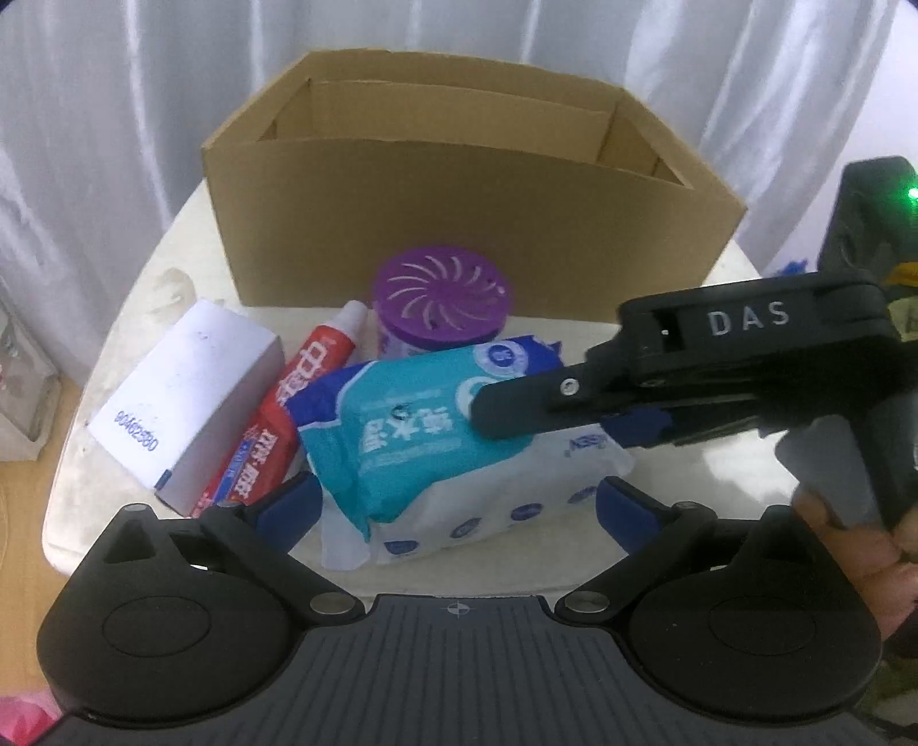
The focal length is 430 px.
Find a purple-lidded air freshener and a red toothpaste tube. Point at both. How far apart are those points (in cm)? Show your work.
Purple-lidded air freshener: pixel (438, 303), depth ≈ 19.7 cm
Red toothpaste tube: pixel (286, 401), depth ≈ 18.1 cm
Offset in the image plane ≈ 8.1 cm
Depth offset = 19.7 − 18.1 = 1.6 cm
Total distance = √(offset in the image plane² + depth offset²) = √(8.1² + 1.6²) = 8.3 cm
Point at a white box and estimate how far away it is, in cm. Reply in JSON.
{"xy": [190, 395], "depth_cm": 16.5}
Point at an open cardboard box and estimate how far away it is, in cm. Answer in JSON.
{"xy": [459, 212], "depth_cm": 21.4}
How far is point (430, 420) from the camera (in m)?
0.149
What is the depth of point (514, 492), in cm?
15.1
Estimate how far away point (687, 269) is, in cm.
25.6
